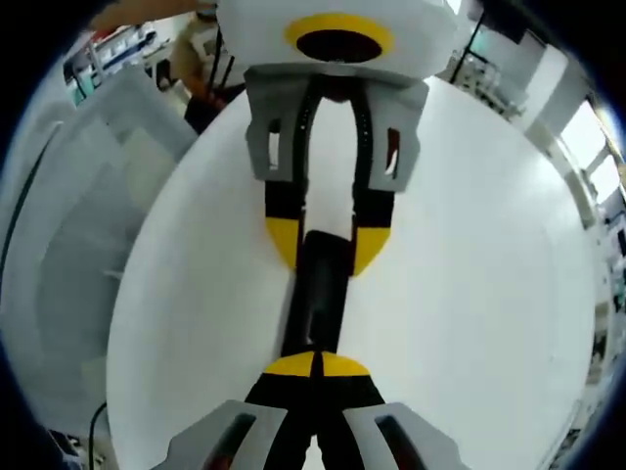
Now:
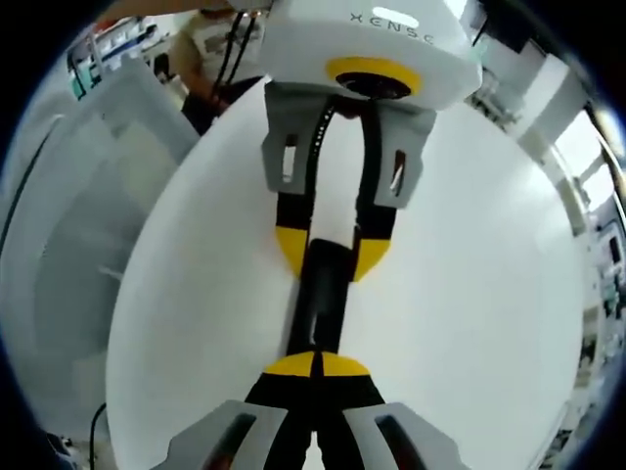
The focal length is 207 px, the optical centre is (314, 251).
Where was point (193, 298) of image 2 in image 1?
[189, 295]
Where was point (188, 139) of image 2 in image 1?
[187, 140]
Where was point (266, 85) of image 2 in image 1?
[245, 74]
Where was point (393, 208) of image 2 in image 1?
[391, 191]
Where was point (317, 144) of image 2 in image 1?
[302, 128]
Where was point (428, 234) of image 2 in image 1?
[432, 226]
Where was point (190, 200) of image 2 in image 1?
[187, 198]
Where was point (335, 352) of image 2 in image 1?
[334, 351]
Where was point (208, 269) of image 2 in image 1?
[205, 266]
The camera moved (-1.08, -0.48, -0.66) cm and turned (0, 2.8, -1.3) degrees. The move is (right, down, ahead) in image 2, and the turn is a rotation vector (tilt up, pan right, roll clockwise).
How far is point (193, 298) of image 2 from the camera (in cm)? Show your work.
In image 1: (189, 295)
Lens distortion: too large to triangulate
Depth ≈ 15.3 cm
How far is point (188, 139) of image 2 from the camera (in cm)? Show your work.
In image 1: (187, 140)
Lens distortion: too large to triangulate
Depth ≈ 21.0 cm
